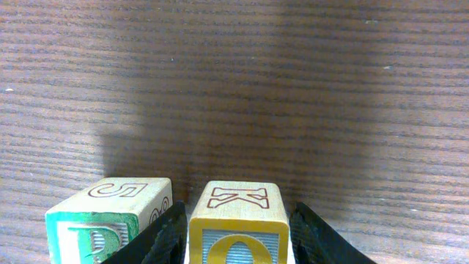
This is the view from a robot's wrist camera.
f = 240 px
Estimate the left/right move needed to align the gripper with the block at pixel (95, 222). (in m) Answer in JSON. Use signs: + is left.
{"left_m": 0.041}
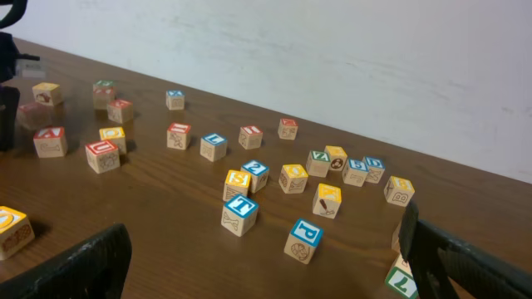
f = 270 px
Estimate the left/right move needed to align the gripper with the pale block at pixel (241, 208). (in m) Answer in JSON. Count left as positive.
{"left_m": 0.026}
